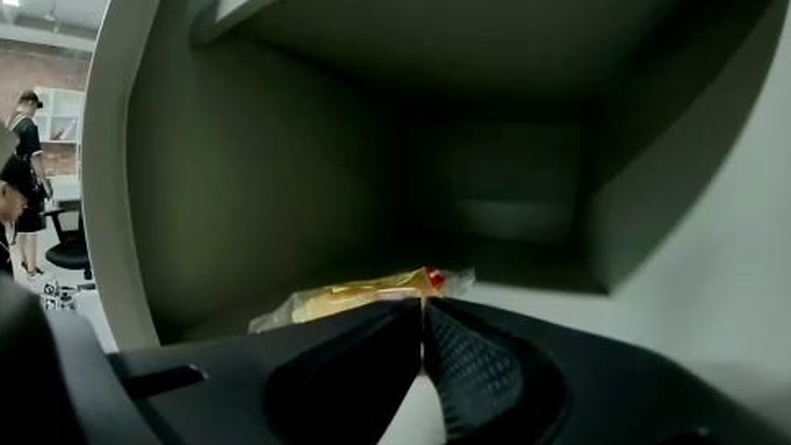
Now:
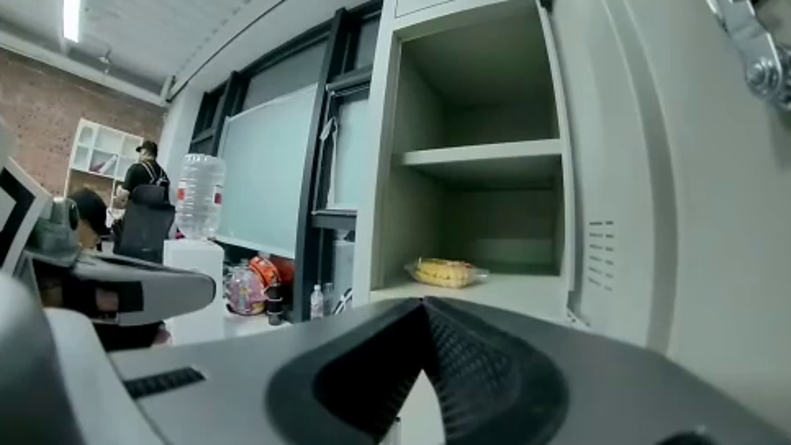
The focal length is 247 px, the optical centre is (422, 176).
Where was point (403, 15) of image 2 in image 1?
out of view
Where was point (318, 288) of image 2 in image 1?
hidden
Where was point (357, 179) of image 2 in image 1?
hidden
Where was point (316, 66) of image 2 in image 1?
out of view
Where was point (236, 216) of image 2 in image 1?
hidden
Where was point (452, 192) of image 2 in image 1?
[415, 121]
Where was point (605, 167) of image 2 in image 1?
out of view
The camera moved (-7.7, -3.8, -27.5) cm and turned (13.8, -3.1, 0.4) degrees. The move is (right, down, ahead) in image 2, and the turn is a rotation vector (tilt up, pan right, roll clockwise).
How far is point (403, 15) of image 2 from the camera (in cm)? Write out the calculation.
Match in image 1: out of view, so can't triangulate
Estimated depth ≈ 38.6 cm
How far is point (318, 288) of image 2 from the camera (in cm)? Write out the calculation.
Match in image 1: hidden, so can't triangulate
Estimated depth ≈ 126.5 cm
